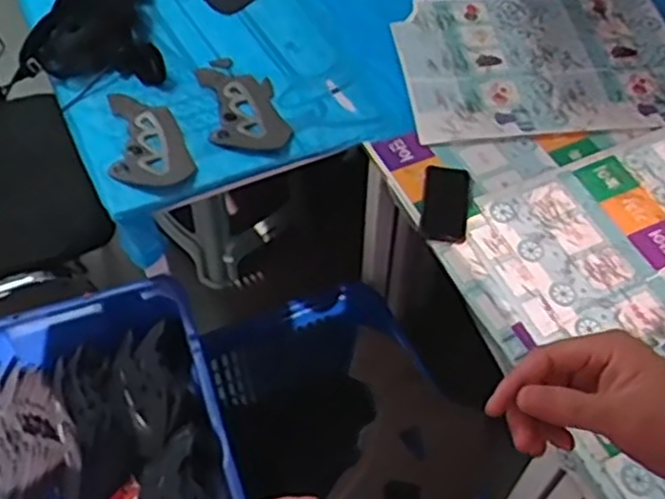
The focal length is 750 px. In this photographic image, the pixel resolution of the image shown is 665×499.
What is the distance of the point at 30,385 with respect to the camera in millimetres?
1332

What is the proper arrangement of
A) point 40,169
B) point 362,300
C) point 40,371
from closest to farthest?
point 40,371
point 362,300
point 40,169

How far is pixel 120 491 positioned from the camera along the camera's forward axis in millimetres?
1285

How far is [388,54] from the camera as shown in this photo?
1473 mm

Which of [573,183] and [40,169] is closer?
[573,183]

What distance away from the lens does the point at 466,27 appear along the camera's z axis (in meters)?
1.546

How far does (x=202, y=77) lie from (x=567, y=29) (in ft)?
2.606

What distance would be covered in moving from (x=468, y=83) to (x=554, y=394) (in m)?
1.079

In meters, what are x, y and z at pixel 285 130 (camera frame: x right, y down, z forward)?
(-0.081, -0.206, 1.306)

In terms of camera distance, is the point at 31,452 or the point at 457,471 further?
the point at 31,452

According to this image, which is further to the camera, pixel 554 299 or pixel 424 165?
pixel 424 165

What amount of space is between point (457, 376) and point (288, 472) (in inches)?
17.33

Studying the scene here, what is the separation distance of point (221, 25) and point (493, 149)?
58.4cm

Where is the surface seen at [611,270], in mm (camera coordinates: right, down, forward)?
(440, 34, 1168)

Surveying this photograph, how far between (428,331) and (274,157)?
23.78 inches

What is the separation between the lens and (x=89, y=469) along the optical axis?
4.166 feet

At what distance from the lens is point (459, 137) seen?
4.339ft

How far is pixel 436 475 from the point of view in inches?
18.45

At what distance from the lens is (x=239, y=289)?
2074 millimetres

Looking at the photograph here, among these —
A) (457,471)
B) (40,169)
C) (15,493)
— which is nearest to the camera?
(457,471)

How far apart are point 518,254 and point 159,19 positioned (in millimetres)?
835

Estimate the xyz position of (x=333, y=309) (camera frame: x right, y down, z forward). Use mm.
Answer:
(2, 130, 1619)

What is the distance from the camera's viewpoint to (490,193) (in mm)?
1249
